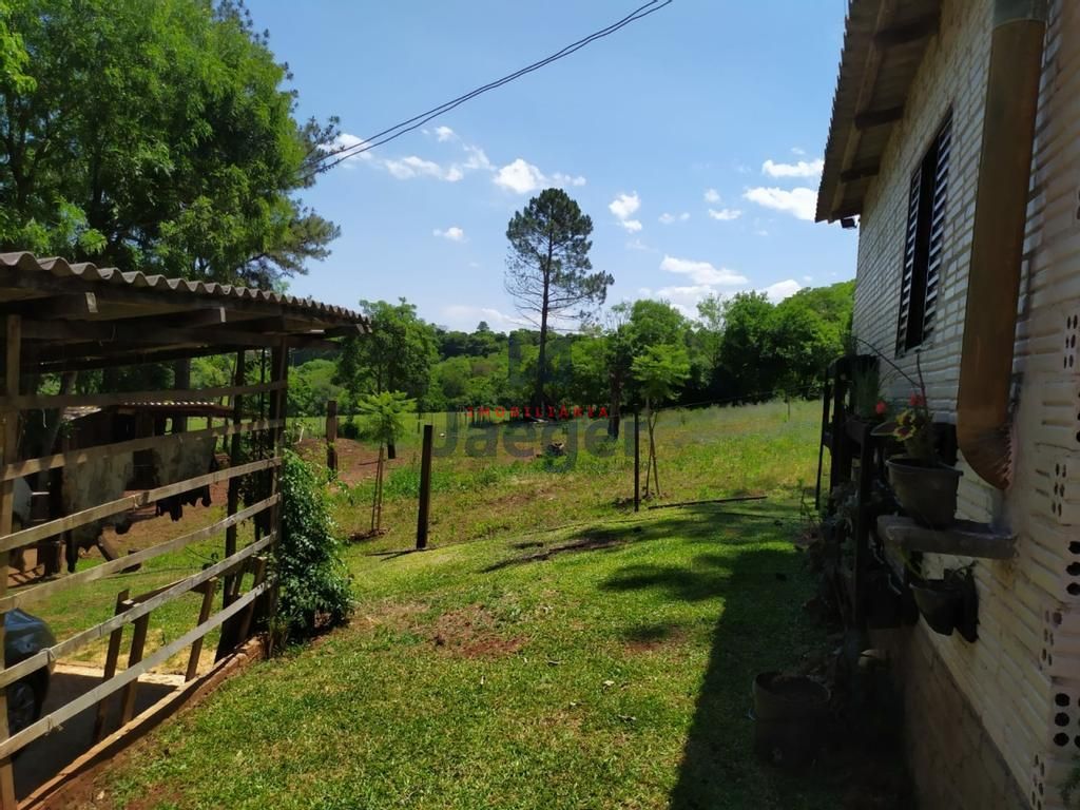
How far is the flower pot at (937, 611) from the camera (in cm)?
241.6
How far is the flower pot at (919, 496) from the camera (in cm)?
227.5
